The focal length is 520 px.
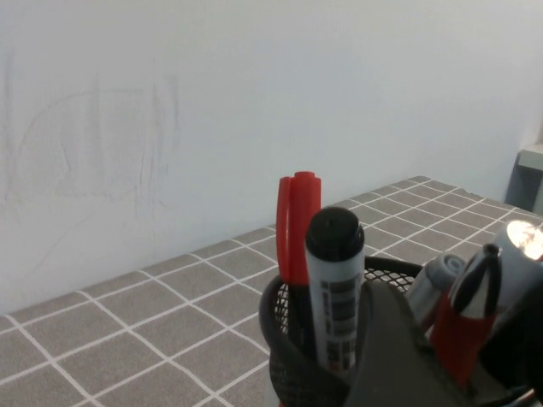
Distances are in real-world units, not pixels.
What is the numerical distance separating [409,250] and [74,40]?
0.323m

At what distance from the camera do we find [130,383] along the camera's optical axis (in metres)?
0.271

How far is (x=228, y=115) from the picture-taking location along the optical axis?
1.374 feet

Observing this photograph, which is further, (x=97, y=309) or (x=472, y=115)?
(x=472, y=115)

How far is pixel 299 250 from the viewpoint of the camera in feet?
0.583

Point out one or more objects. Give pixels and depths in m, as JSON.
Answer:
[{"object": "black cap", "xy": [334, 234], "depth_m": 0.130}, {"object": "tall red pen", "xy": [297, 223], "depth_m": 0.177}]

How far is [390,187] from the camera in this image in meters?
0.653

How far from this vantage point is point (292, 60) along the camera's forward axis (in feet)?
1.493

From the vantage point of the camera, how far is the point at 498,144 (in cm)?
92.6

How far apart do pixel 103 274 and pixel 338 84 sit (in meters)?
0.290

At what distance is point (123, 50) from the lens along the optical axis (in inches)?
13.12

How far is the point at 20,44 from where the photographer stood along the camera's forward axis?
28.7 centimetres

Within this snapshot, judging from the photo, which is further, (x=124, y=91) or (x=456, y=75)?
(x=456, y=75)

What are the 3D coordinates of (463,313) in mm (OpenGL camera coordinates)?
(42, -24, -116)

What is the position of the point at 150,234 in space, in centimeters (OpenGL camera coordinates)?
(-9.3, -2.4, -39.5)

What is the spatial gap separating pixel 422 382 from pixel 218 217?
0.380 meters

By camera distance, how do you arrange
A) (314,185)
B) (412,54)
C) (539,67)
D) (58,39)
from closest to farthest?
(314,185) → (58,39) → (412,54) → (539,67)

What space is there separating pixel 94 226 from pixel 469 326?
0.292 meters
